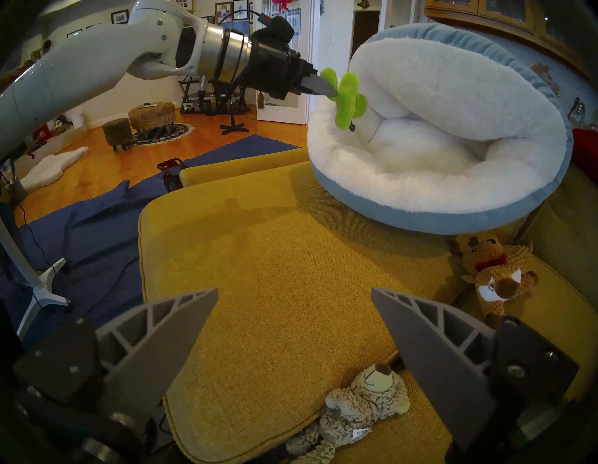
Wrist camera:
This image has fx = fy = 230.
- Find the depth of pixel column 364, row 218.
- 45.6cm.
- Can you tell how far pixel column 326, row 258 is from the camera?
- I'd estimate 37.2cm.
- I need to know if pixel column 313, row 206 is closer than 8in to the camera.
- no
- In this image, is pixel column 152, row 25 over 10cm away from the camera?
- yes
